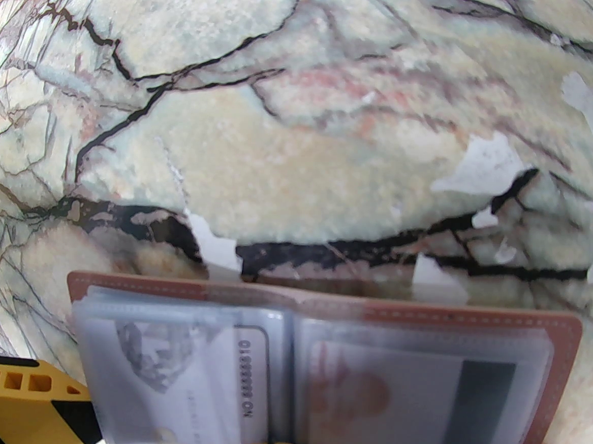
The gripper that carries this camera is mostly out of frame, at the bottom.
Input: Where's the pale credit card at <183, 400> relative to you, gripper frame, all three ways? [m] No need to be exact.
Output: left by 0.03; up by 0.01; forward by 0.01
